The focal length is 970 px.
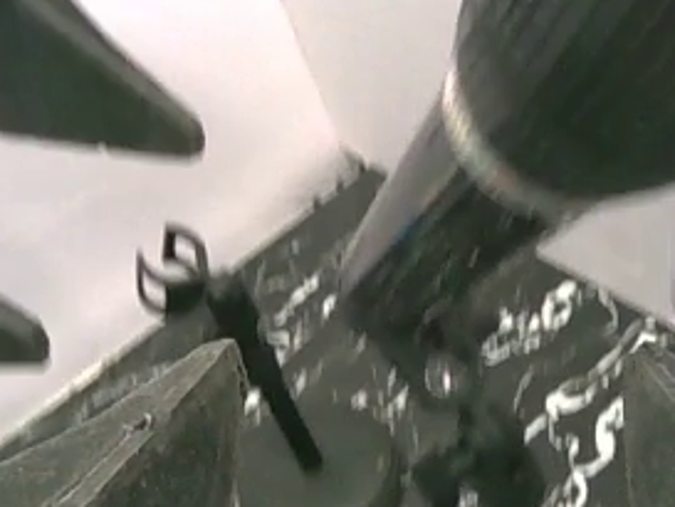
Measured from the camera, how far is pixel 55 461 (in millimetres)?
101

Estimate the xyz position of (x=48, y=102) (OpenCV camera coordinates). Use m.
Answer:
(-0.088, -0.046, 0.307)

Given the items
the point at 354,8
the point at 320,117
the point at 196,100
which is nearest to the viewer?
the point at 354,8

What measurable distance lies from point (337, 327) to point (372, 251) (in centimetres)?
53.9

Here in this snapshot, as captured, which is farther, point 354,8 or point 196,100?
point 196,100

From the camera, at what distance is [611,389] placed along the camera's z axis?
65.3 centimetres

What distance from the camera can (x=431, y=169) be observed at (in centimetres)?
18.3

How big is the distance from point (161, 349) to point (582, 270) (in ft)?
1.155

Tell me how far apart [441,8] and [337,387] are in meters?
0.287

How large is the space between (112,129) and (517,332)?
1.532ft

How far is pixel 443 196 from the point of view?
18.2cm

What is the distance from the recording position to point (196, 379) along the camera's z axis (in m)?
0.130

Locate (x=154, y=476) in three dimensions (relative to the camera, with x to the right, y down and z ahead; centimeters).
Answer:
(-2.0, 2.4, 11.0)

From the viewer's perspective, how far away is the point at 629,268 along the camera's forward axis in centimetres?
68.3

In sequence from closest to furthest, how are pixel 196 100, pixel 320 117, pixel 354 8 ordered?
pixel 354 8, pixel 196 100, pixel 320 117

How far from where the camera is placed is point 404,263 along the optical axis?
0.223m

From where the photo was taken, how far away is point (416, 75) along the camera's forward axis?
76.3 cm

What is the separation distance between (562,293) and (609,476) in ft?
0.550

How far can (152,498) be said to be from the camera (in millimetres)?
109

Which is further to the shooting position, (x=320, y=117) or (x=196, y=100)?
(x=320, y=117)

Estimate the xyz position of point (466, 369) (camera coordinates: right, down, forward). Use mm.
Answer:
(37, 33, 276)
